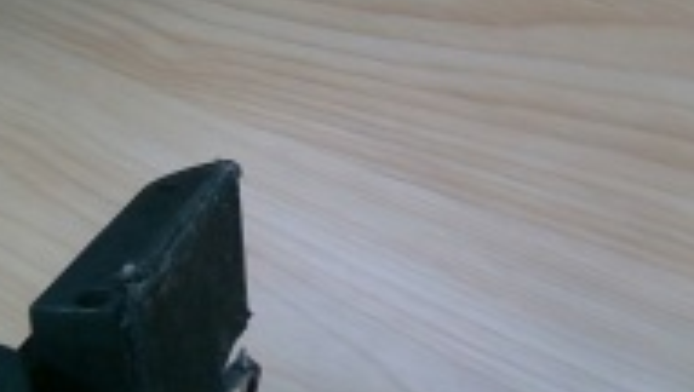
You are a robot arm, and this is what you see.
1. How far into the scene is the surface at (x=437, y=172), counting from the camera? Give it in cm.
About 18.4 centimeters from the camera.
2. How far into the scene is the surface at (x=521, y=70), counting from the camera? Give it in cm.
That's 20.4 centimeters.
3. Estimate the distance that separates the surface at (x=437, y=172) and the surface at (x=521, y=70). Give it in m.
My estimate is 0.042 meters.
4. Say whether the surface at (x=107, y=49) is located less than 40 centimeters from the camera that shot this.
yes
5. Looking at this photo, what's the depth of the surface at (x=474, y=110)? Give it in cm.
About 19.6 centimeters.
